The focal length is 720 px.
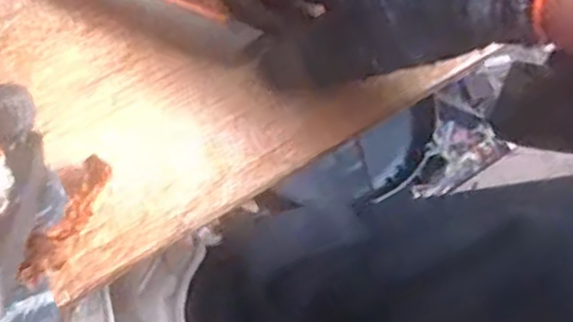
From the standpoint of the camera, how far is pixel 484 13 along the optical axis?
281 millimetres

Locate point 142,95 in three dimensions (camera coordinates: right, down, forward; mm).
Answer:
(-71, -32, 349)

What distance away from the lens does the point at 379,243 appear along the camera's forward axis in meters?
0.487

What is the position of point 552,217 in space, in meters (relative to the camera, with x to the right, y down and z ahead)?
(0.144, 0.031, 0.437)

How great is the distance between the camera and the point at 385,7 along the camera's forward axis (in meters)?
0.291

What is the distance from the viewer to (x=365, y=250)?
484 millimetres

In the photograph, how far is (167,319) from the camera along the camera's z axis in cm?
44.2

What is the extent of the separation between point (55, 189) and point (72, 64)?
100mm

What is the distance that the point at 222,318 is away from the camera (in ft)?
1.460

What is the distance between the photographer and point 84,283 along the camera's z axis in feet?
1.015

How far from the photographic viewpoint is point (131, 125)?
339 mm

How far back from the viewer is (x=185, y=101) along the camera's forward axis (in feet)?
1.143

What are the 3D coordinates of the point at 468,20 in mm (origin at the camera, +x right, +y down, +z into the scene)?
(65, -52, 284)

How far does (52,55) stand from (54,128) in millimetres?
44
